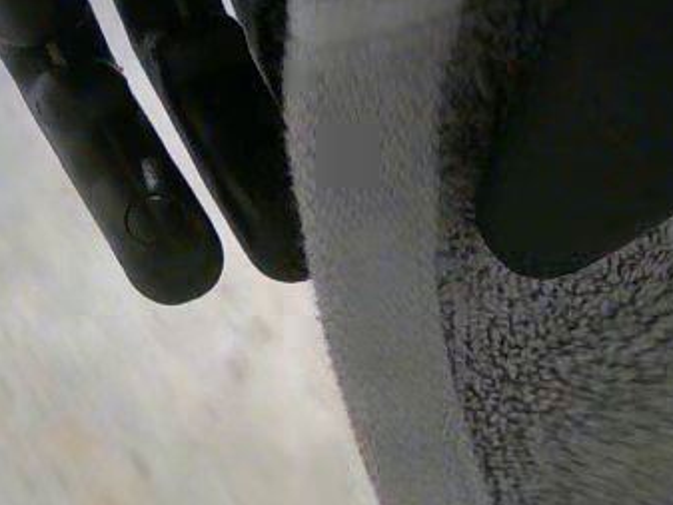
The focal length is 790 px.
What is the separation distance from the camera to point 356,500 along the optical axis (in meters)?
0.549

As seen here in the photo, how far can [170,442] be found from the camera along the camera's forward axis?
60.4 cm

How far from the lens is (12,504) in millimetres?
591

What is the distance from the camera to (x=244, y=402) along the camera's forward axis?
615 millimetres

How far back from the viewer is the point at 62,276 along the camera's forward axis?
728 millimetres

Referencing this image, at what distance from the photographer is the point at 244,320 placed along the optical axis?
665 mm

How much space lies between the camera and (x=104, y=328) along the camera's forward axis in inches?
26.92

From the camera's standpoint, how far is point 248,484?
1.871ft

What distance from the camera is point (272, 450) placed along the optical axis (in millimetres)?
585
